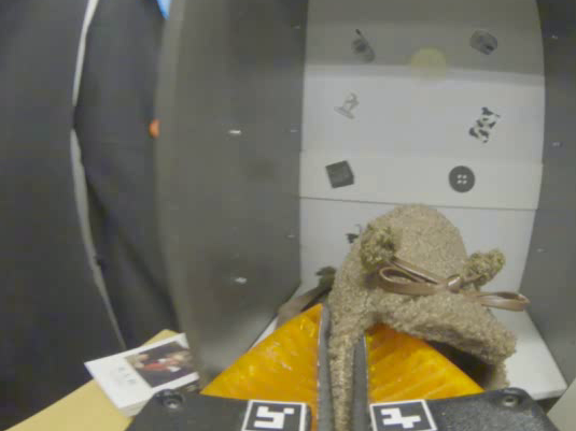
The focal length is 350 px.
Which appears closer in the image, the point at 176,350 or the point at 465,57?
the point at 465,57

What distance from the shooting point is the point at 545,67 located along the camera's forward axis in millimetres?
349

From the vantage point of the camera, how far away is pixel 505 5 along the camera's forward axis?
1.147ft

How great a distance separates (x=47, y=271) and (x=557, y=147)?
115.3 centimetres

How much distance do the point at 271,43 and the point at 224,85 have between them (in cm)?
12.5

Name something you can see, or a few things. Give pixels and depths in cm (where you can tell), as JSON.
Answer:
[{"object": "open shoe cabinet", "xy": [222, 134], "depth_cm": 30.2}, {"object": "printed leaflet", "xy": [148, 370], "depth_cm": 58.2}, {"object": "fuzzy tan shoe", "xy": [427, 275]}]

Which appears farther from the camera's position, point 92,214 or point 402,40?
point 92,214

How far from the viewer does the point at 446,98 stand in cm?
42.4

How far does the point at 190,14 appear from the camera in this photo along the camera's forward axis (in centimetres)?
22.2

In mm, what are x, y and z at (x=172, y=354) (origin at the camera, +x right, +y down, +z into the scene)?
(-240, 325, 642)

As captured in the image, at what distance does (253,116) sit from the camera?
1.156ft

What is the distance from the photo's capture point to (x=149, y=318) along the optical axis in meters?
0.950

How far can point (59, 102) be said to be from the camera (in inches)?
30.76

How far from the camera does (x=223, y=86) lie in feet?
0.951

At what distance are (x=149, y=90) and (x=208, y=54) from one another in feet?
2.159

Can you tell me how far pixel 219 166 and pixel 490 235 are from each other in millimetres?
388

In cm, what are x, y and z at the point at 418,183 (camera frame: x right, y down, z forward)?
(18.0, -5.0, 46.5)

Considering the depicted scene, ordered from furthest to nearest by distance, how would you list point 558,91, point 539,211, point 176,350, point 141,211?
point 141,211 → point 176,350 → point 539,211 → point 558,91
